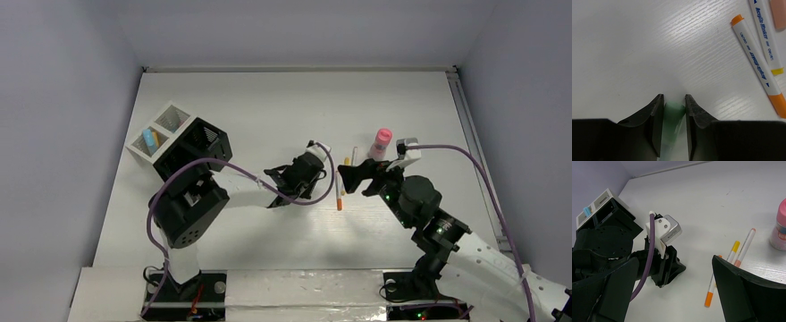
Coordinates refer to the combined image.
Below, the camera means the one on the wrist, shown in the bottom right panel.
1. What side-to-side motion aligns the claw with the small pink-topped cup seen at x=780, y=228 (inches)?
7.2 inches to the right.
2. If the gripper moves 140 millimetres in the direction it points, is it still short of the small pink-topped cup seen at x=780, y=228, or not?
No.
